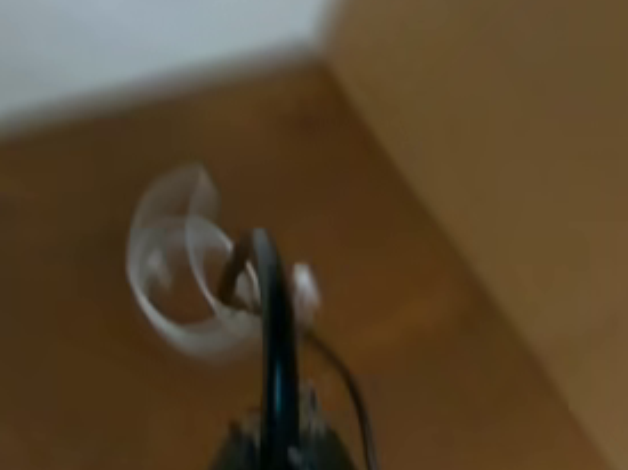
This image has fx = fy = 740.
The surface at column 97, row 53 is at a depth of 0.619 metres.
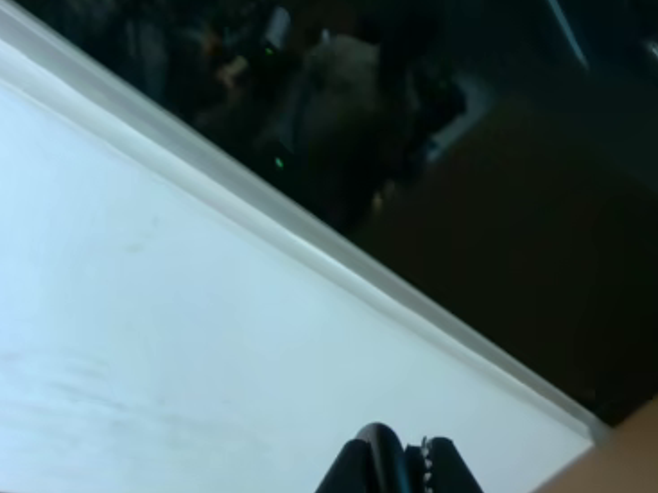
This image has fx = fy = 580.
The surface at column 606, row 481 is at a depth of 0.950 metres.
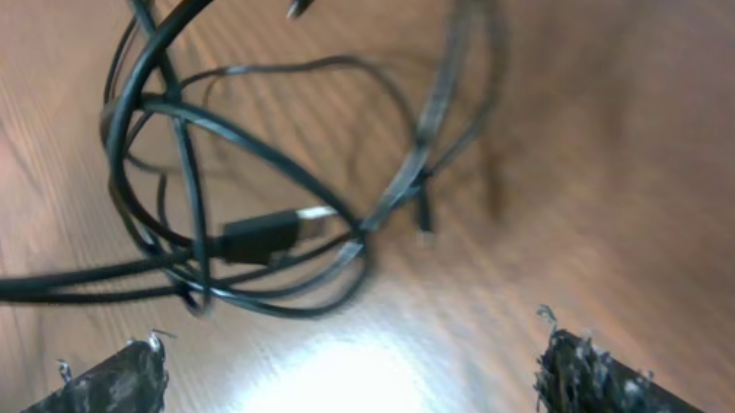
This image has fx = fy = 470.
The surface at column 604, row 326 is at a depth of 0.213 metres.
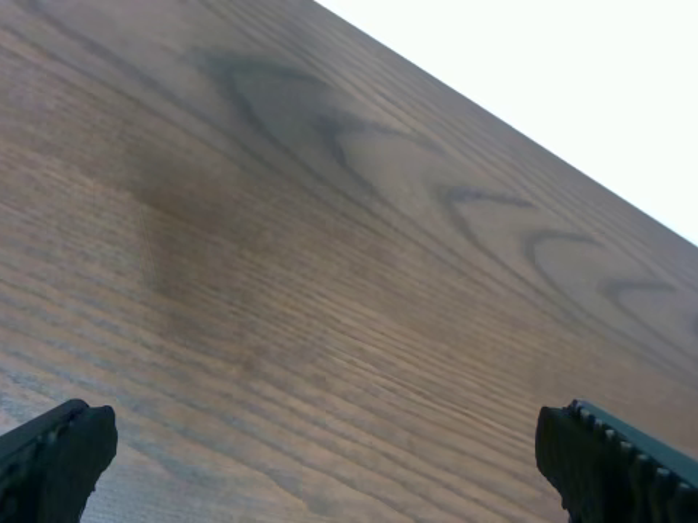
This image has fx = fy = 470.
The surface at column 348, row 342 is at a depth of 0.325 metres.
